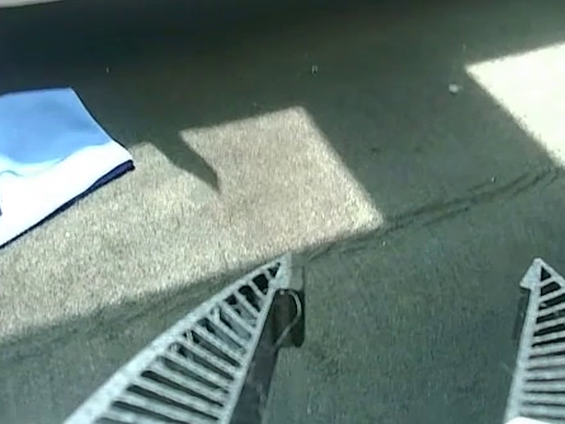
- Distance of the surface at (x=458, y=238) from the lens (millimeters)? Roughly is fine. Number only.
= 341
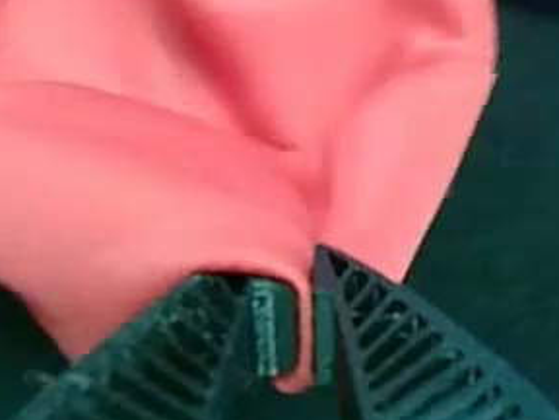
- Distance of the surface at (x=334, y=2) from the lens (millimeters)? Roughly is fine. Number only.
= 173
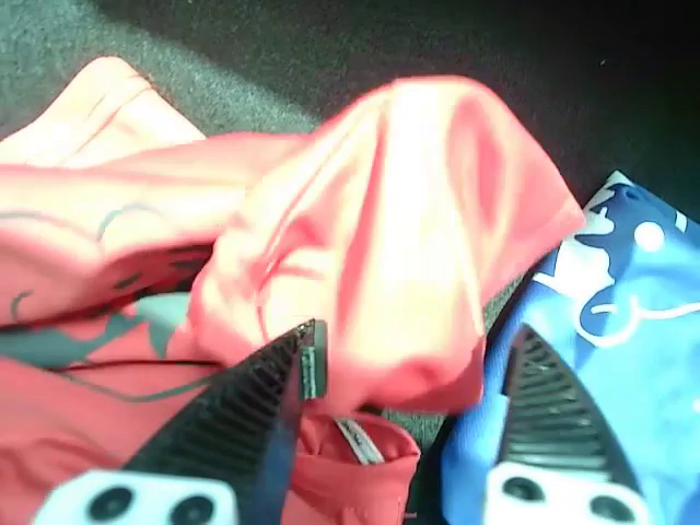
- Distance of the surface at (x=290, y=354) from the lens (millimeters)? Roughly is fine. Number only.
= 118
